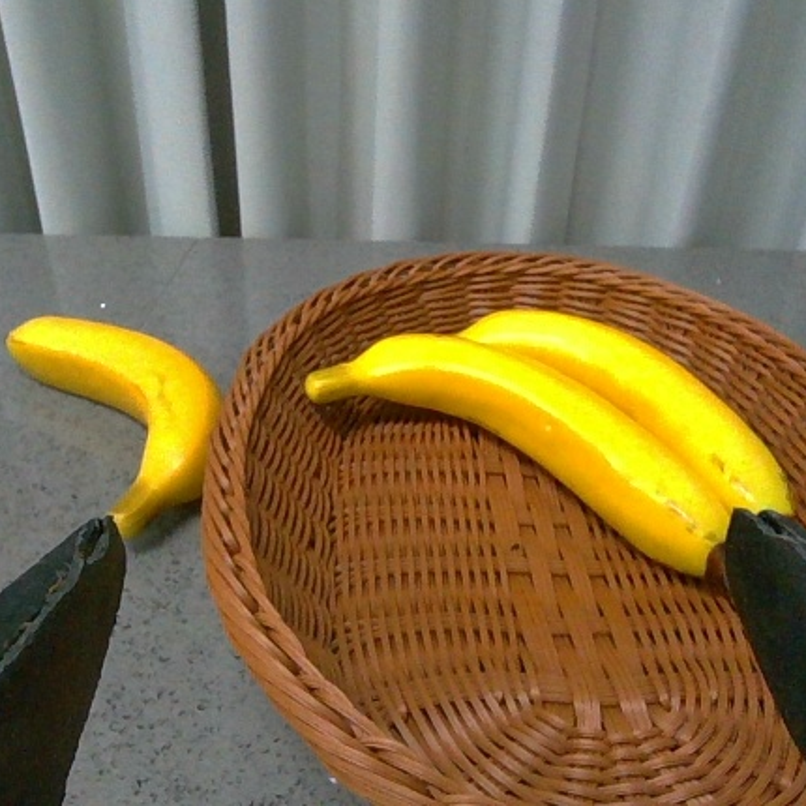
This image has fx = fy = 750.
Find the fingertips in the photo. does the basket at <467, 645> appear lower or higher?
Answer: lower
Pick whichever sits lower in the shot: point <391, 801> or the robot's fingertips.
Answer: point <391, 801>
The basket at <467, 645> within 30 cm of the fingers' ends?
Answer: yes
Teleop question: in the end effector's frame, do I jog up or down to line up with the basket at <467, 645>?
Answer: down
